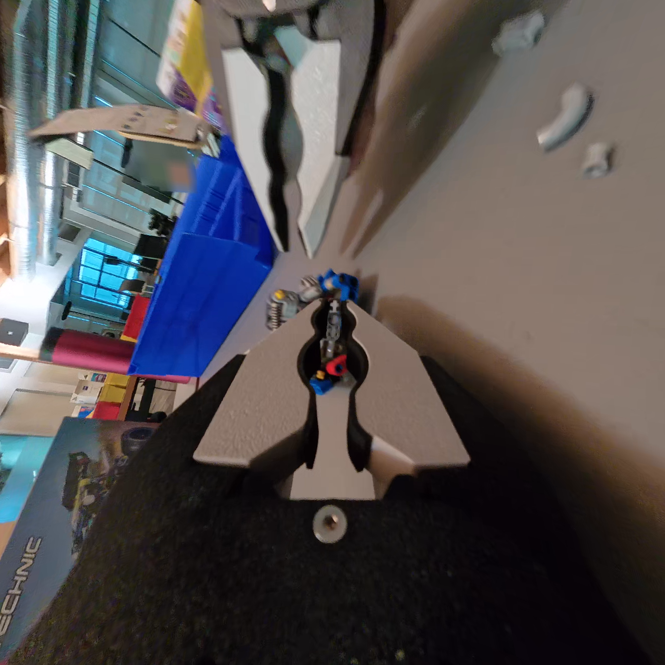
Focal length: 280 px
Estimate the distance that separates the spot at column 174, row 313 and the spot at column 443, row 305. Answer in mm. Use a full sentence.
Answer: The 3D distance between the spot at column 174, row 313 and the spot at column 443, row 305 comes to 337 mm.
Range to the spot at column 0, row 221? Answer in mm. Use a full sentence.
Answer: The spot at column 0, row 221 appears at a camera distance of 4844 mm.
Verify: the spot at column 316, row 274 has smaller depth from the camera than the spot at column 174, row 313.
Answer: yes
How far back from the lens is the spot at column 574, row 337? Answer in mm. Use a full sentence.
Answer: Along the camera's viewing axis, the spot at column 574, row 337 is 92 mm out.
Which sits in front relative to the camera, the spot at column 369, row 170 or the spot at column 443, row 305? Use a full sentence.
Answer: The nearer to the camera, of the spot at column 369, row 170 and the spot at column 443, row 305, is the spot at column 443, row 305.
